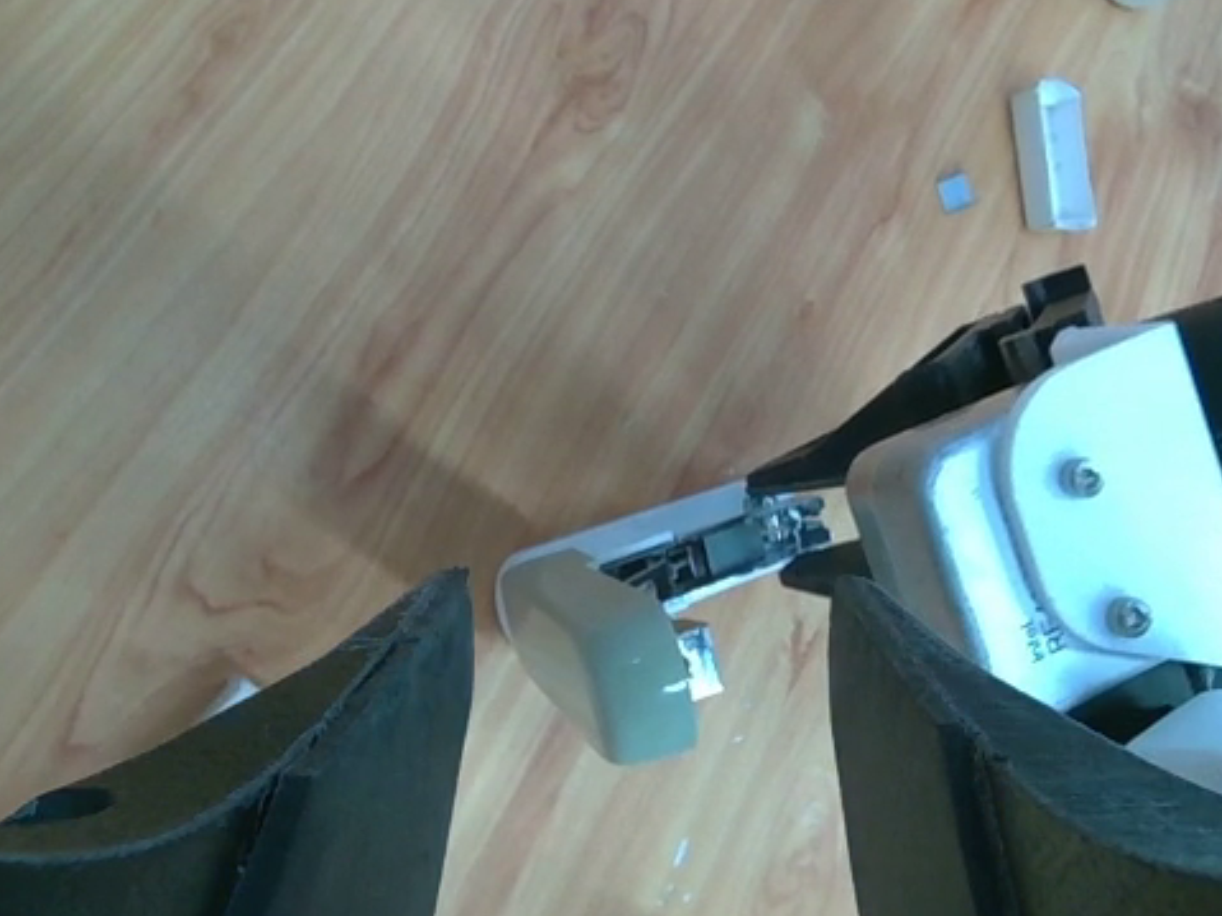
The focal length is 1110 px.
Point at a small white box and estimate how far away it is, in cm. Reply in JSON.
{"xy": [1047, 103], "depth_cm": 44.6}
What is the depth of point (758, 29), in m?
0.366
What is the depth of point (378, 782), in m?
0.095
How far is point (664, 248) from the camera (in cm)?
33.7
